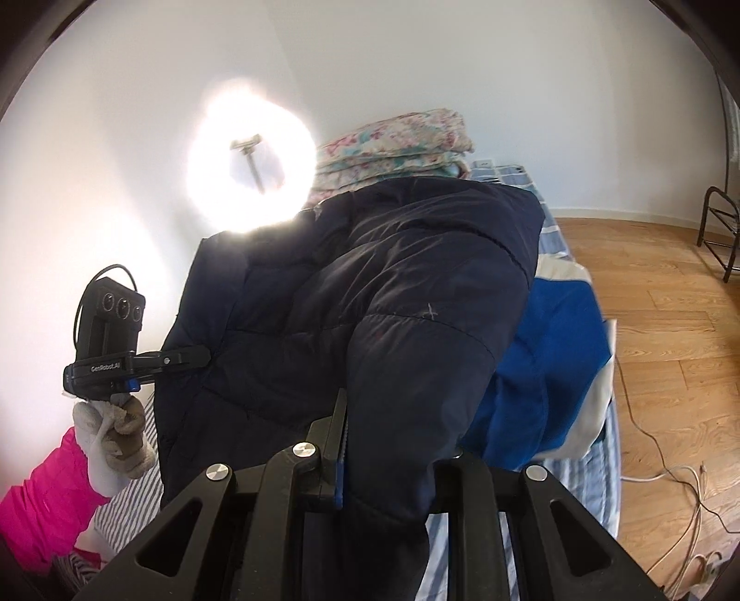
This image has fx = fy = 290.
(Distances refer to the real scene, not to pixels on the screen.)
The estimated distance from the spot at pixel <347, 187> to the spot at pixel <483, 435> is 958 mm.
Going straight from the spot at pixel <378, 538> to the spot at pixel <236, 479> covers 43 mm.
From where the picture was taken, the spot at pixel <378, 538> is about 63 mm away.
